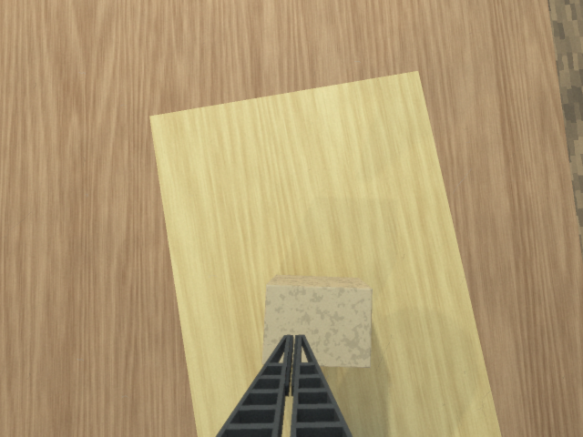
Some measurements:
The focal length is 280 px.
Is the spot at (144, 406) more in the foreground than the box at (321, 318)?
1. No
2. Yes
1
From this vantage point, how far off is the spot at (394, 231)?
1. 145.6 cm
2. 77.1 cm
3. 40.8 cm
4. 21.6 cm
4
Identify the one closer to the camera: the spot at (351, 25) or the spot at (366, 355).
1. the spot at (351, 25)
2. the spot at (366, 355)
2
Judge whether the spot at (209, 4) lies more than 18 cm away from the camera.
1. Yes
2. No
1
